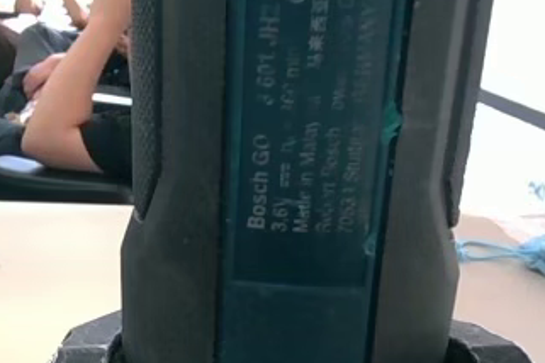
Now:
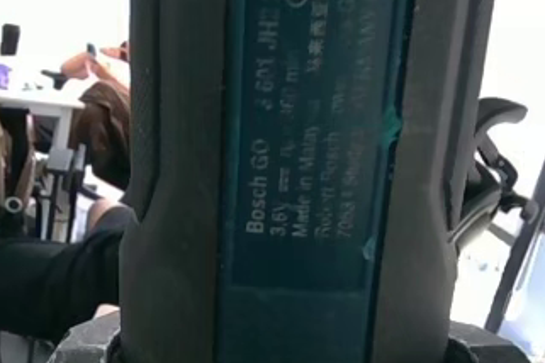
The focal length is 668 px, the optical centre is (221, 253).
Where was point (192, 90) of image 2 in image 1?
on the gripper
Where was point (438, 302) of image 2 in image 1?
on the gripper
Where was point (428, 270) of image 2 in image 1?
on the gripper
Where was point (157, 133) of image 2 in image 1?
on the gripper
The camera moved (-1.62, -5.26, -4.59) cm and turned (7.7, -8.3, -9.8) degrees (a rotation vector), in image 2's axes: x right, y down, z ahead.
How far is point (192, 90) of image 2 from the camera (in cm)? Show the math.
Same point in image 1: it moves with the camera, so can't triangulate
Depth by eye ~ 6.1 cm
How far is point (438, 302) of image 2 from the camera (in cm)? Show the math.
Same point in image 1: it moves with the camera, so can't triangulate
Depth by eye ~ 7.0 cm
